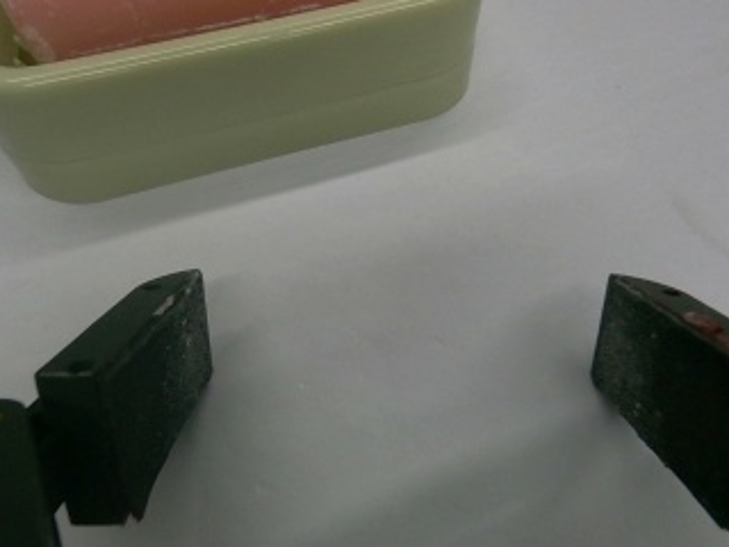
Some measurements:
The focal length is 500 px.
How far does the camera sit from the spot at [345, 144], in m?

Roughly 0.130 m from the viewpoint.

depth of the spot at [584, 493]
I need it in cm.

It's roughly 9.2 cm from the lens.

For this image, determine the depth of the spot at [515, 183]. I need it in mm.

Close to 126 mm.

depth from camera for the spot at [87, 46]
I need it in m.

I'd estimate 0.099 m.

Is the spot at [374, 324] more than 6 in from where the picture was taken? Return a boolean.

False

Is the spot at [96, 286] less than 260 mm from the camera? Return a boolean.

True

